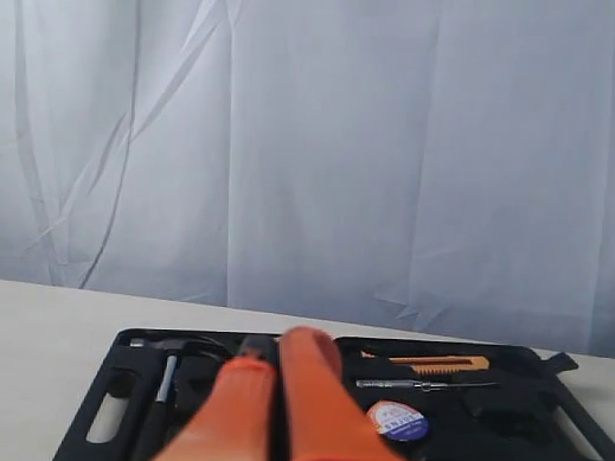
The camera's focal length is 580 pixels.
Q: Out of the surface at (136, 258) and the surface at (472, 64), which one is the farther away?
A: The surface at (136, 258)
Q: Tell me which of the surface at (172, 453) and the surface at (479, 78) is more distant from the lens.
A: The surface at (479, 78)
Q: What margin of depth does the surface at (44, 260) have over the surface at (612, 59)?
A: 20 cm
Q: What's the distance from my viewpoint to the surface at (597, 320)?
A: 75 cm
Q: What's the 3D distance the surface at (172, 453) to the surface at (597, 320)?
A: 77 cm
